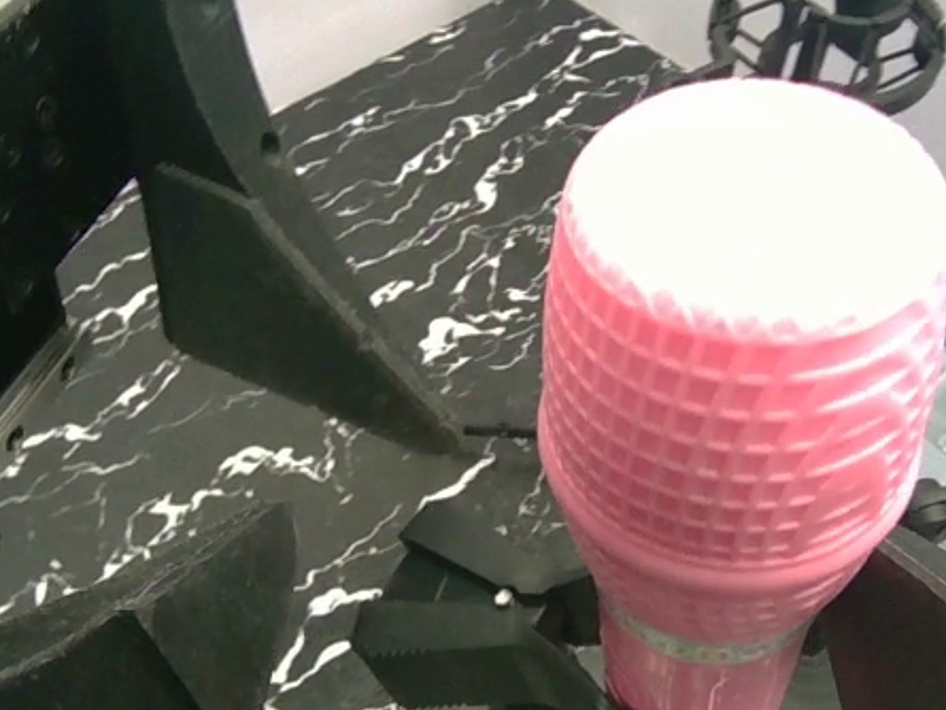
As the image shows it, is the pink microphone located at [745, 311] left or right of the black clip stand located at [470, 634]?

right

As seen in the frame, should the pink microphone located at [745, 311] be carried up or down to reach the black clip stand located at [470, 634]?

down

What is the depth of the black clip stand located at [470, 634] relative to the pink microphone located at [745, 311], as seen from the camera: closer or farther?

farther

